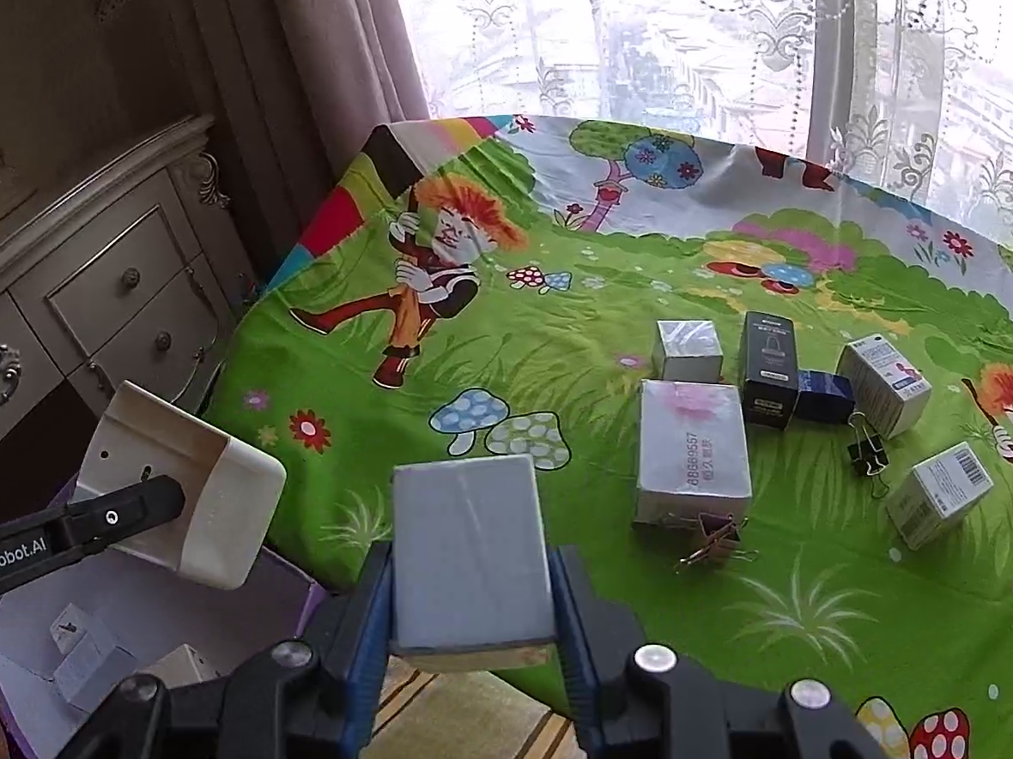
the pale grey box located at (470,564) est. width (millimeters) = 33
the white medicine box located at (694,460) z-depth (millimeters) = 275
nearer to lens (the barcode box located at (889,386) / the pale grey box located at (470,564)) = pale grey box
